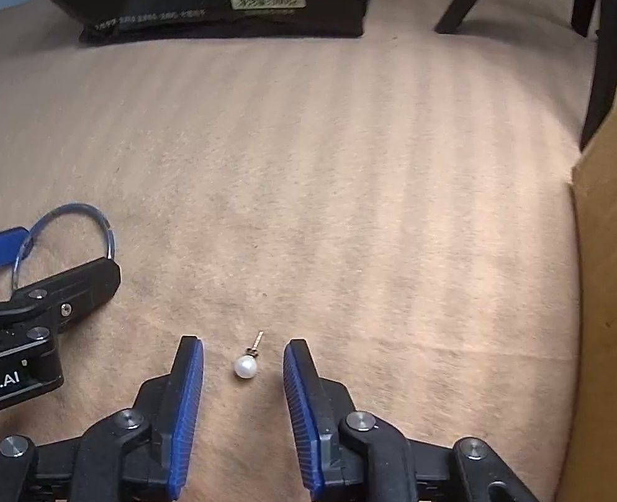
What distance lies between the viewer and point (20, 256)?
169mm

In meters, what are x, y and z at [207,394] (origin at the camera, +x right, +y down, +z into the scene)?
(-0.037, 0.055, 0.135)

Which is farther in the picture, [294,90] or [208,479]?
[294,90]

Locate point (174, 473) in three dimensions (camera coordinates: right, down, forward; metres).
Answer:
(-0.024, 0.043, 0.061)

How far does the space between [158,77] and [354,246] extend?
0.167 metres

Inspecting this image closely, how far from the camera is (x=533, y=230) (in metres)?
0.148

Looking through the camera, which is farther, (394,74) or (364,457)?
(394,74)

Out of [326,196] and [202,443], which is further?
[326,196]

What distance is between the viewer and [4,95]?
240mm

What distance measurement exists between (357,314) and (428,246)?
0.133 ft

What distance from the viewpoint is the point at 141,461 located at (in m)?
0.062

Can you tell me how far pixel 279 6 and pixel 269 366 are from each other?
0.199m

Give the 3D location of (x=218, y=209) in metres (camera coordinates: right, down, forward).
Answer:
(-0.040, -0.019, 0.167)

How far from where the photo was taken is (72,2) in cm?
20.9

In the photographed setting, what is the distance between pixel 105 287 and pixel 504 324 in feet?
0.543

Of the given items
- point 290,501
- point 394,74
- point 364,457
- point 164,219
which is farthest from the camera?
point 394,74

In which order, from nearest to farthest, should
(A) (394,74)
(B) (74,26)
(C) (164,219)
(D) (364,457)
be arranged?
(D) (364,457)
(C) (164,219)
(A) (394,74)
(B) (74,26)

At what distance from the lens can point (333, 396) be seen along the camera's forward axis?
0.094m

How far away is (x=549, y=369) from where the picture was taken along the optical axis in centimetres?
12.5

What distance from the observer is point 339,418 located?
0.085 m

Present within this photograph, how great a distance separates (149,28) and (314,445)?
0.283m

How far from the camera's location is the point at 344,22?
0.651ft

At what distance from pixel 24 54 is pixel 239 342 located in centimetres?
36.1
